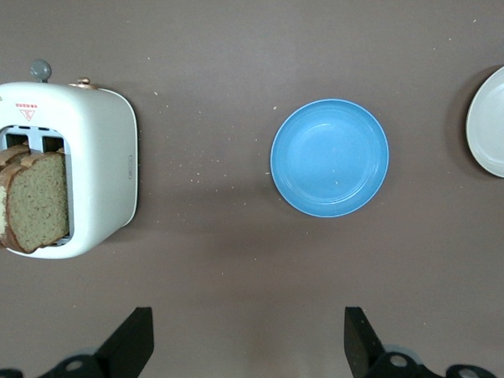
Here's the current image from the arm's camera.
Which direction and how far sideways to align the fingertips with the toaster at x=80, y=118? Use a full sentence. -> Laterally, the toaster at x=80, y=118 lies away from the gripper tips by 217mm left.
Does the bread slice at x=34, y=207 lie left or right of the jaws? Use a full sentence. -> Relative to the end effector, the bread slice at x=34, y=207 falls on the left.
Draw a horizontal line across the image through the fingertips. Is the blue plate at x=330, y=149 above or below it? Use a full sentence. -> The blue plate at x=330, y=149 appears above the fingertips in the image.
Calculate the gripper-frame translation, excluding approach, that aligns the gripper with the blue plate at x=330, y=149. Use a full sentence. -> Aligning the claw with the blue plate at x=330, y=149 in the end effector's frame takes 111mm right and 98mm up.
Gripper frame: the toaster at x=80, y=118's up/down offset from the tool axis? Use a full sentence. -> The vertical component of the toaster at x=80, y=118's offset from the gripper axis, in the wrist image, is 129mm up.
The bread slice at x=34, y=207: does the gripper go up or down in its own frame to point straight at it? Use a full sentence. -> To aim directly at the bread slice at x=34, y=207, the end effector must shift, in its own frame, up.
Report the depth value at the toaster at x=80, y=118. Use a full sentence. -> The distance from the camera to the toaster at x=80, y=118 is 385mm.
